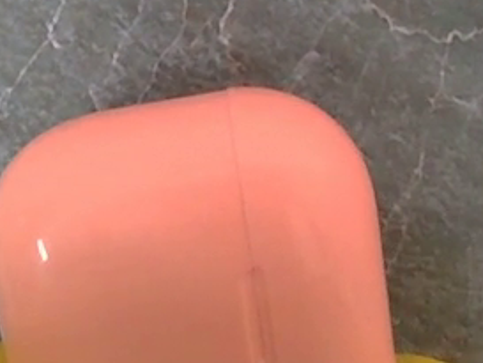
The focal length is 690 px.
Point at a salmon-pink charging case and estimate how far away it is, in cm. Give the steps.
Location: (186, 275)
Opposite edges: (9, 360), (388, 312)
Size in pixels = √((388 - 9)² + (360 - 312)²) = 382 px
True size ≈ 4.3 cm
Distance = focal length · true size / size in pixels = 690 · 4.3 / 382 = 7.8 cm
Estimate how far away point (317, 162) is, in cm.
7.4
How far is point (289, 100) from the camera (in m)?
0.08
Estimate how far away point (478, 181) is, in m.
0.09
